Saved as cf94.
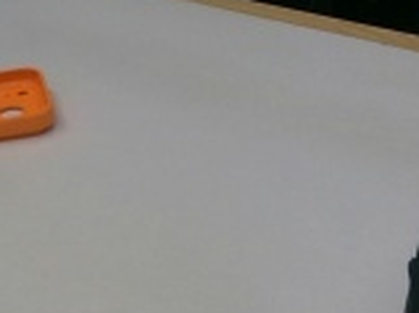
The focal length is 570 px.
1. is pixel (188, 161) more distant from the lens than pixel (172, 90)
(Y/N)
N
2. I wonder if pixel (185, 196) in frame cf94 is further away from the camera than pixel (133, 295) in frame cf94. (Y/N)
Y
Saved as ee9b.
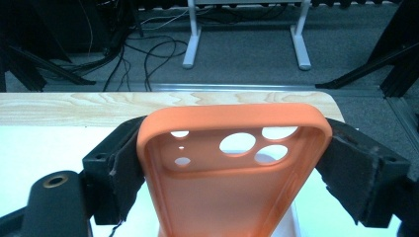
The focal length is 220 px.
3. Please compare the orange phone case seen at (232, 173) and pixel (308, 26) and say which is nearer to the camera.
orange phone case seen at (232, 173)
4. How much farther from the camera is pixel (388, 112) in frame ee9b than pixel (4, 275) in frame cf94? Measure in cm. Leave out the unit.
89
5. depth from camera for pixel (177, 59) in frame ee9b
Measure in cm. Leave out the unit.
149
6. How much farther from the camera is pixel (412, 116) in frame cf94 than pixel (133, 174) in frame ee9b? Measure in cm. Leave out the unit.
29
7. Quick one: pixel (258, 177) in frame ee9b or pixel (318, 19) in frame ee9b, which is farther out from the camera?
pixel (318, 19) in frame ee9b
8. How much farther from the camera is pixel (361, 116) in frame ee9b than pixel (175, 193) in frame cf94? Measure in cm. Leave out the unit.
83
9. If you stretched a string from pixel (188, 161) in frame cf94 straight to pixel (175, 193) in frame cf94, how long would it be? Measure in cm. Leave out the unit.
3
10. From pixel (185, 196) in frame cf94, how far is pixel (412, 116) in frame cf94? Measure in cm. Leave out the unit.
16
